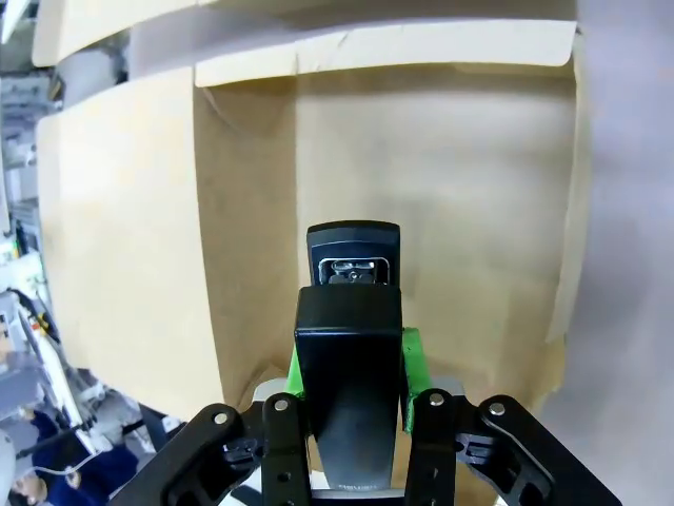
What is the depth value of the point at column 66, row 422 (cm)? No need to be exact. 156 centimeters.
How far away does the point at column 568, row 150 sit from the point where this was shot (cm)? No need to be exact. 17 centimeters.
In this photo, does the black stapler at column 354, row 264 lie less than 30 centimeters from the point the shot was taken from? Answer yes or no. Yes.
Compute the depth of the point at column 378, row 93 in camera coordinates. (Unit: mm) 215 millimeters.
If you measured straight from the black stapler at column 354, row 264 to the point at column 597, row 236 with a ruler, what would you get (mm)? 136 millimeters.
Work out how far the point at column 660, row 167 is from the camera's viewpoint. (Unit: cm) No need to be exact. 14 centimeters.
